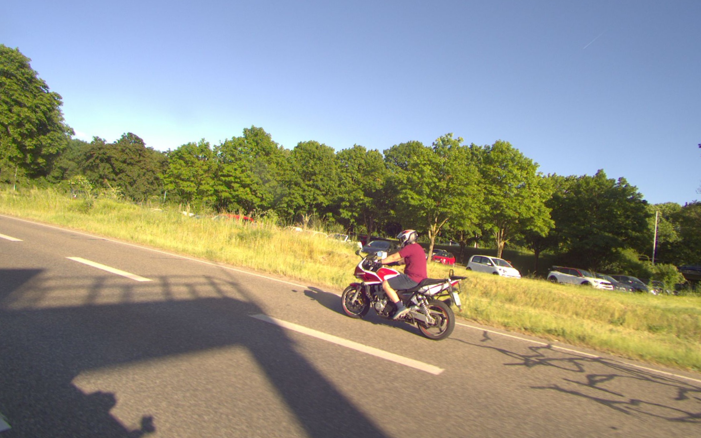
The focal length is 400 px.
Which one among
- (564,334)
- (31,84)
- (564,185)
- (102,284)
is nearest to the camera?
(102,284)

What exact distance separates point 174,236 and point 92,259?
7.02m

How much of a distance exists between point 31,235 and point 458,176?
30.4 m

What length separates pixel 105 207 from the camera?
23656 mm

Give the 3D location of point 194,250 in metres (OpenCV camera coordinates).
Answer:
(-5.56, 1.10, 14.15)

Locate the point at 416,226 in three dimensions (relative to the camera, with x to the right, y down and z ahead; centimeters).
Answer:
(599, 64, 3588)

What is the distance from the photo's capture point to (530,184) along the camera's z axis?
39000 millimetres

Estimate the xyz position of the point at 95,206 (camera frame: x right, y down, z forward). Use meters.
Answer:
(-16.28, -0.73, 25.46)

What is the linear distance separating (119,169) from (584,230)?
66660mm

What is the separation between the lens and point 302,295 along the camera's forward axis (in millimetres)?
8908

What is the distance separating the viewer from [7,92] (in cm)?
3300

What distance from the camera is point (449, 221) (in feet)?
117

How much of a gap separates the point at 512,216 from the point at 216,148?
40663 mm

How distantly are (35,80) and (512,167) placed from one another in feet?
148

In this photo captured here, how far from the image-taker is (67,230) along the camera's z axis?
16887 mm

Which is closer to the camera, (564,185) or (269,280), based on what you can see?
(269,280)

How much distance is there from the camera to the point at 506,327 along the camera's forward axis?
26.4ft

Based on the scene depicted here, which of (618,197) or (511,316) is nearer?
(511,316)

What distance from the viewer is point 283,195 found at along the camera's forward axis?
4498cm

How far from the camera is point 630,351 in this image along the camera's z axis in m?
7.05

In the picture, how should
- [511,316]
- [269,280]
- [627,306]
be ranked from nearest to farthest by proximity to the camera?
[511,316] < [269,280] < [627,306]

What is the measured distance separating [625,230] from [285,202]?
121ft

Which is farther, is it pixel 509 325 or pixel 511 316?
pixel 511 316
